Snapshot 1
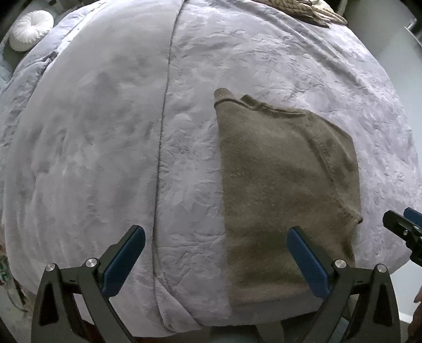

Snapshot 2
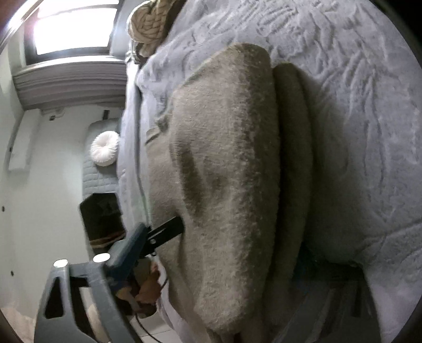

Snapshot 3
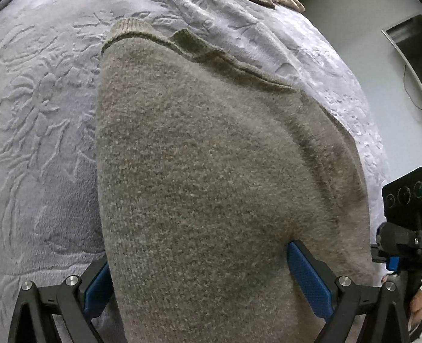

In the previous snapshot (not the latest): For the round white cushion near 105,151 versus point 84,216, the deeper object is the round white cushion near 105,151.
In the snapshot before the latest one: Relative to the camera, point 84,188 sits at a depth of 50.6 inches.
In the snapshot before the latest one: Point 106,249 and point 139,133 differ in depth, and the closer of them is point 106,249.
